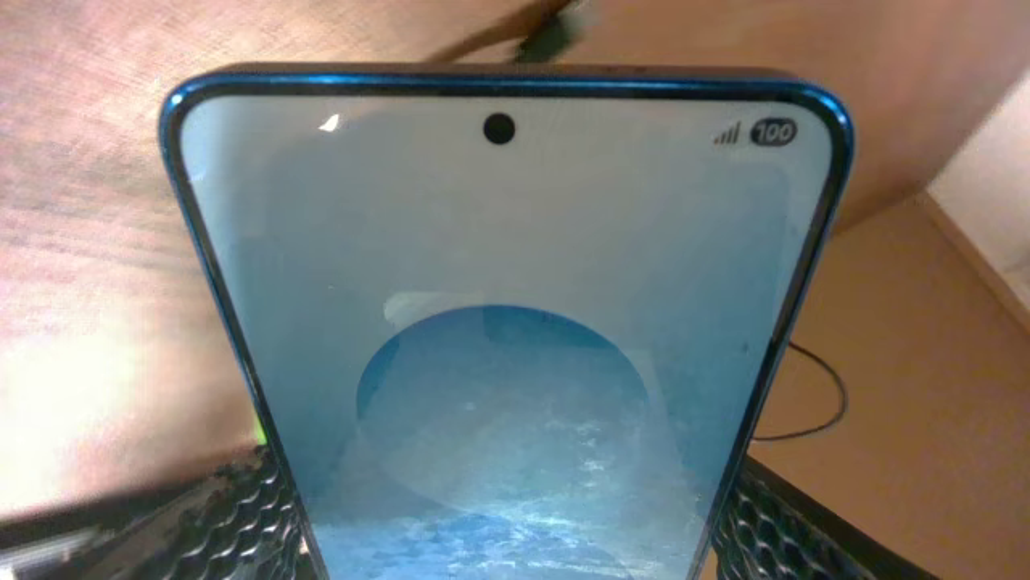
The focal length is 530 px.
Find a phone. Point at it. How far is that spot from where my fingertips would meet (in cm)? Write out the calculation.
Where the fingertips would meet: pixel (510, 476), depth ≈ 9.5 cm
Phone: pixel (509, 242), depth ≈ 6.1 cm
Forward = object depth - fingertip depth = 6.1 - 9.5 = -3.4 cm
Right of the fingertips ≈ 0.0 cm
Down from the fingertips ≈ -3.9 cm
Straight-line distance = √(forward² + right² + down²) = √((-3.4)² + 0.0² + (-3.9)²) = 5.2 cm
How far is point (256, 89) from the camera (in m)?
0.053
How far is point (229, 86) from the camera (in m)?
0.053
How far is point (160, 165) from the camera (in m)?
0.141
